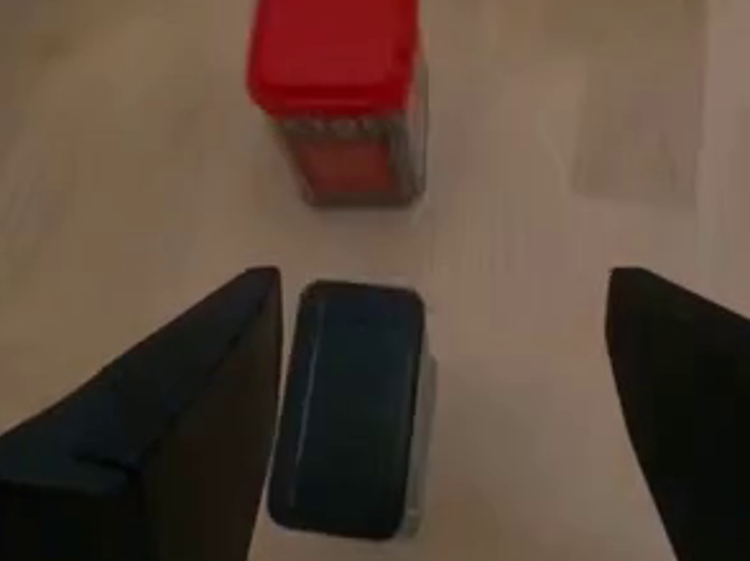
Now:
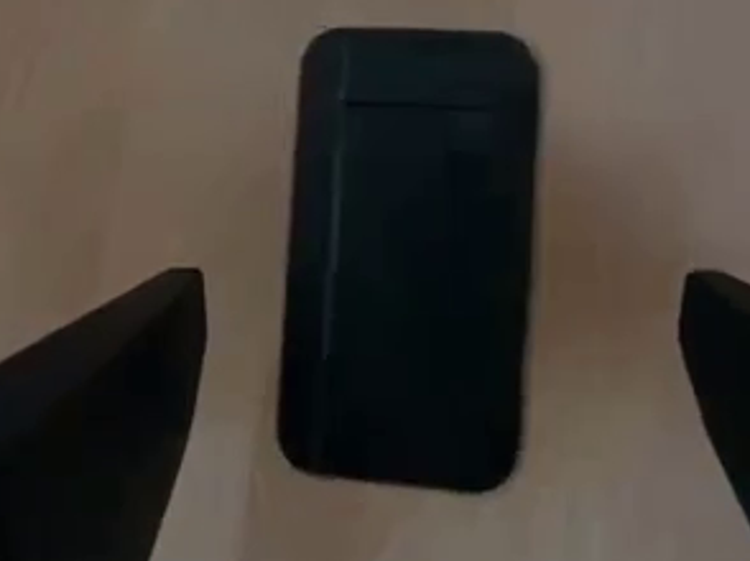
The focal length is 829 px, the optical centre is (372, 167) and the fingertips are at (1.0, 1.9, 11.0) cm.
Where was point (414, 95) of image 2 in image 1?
[360, 315]
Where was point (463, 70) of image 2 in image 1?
[387, 306]
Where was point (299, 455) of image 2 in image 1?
[279, 511]
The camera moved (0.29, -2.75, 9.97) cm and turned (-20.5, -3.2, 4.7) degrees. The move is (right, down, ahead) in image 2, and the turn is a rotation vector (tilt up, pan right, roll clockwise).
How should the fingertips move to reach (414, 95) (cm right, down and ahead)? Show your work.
Same point in image 1: (360, 315)
Lens distortion: small
Without the rotation = (360, 315) rotated by (20.5, 3.2, -4.7) degrees = (407, 14)
Disparity in y = 14 − 95 = -81 px
Pixels from centre = 14 − 167 = -153 px
Depth = (focal length × move down − pixels from centre × move ahead) ÷ disparity = (829 × (-2.75) − (-153) × 9.97) ÷ (-81) = (-2279.75 − (-1525.41)) ÷ (-81) = -754.34 ÷ (-81) = 9.3 cm
Right of the camera = (x − centre x) × depth ÷ focal length = (414 − 372) × 9.3 ÷ 829 = 0.5 cm
Down from the camera = (y − centre y) × depth ÷ focal length = (95 − 167) × 9.3 ÷ 829 = -0.8 cm
From the fingertips = (right, down, depth) − fingertips = (0.5, -0.8, 9.3) − (1.0, 1.9, 11.0) = (-0.5, -2.7, -1.7) cm
Would closing now pinch that exact spot? no
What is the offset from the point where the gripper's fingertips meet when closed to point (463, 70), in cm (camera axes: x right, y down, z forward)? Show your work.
Same point in image 1: (387, 306)
Lens distortion: small
Without the rotation = (387, 306) rotated by (20.5, 3.2, -4.7) degrees = (433, 3)
Disparity in y = 3 − 70 = -67 px
Pixels from centre = 3 − 167 = -164 px
Depth = (focal length × move down − pixels from centre × move ahead) ÷ disparity = (829 × (-2.75) − (-164) × 9.97) ÷ (-67) = (-2279.75 − (-1635.08)) ÷ (-67) = -644.67 ÷ (-67) = 9.6 cm
Right of the camera = (x − centre x) × depth ÷ focal length = (463 − 372) × 9.6 ÷ 829 = 1.1 cm
Down from the camera = (y − centre y) × depth ÷ focal length = (70 − 167) × 9.6 ÷ 829 = -1.1 cm
From the fingertips = (right, down, depth) − fingertips = (1.1, -1.1, 9.6) − (1.0, 1.9, 11.0) = (0.1, -3.0, -1.4) cm
Would closing now pinch that exact spot? no
